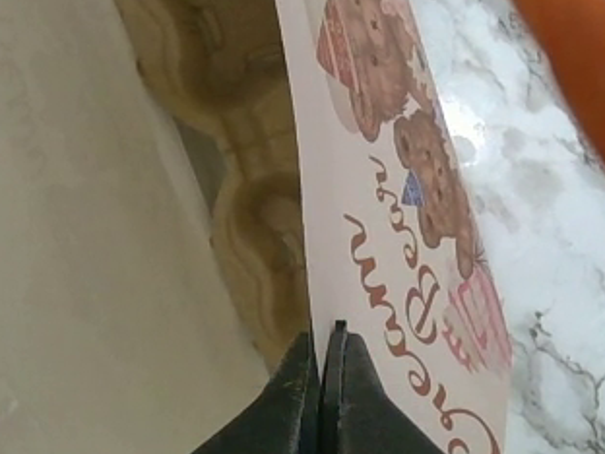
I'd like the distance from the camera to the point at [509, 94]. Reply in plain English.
The z-distance from the camera to the point at [509, 94] is 378 mm.
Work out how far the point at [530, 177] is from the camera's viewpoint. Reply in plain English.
The point at [530, 177] sits 384 mm from the camera.
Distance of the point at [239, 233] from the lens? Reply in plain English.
The depth at the point at [239, 233] is 337 mm.
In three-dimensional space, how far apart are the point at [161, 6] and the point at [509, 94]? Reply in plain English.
The point at [509, 94] lies at a distance from the point at [161, 6] of about 173 mm.
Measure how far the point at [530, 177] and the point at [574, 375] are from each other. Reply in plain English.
The distance of the point at [530, 177] from the point at [574, 375] is about 112 mm.
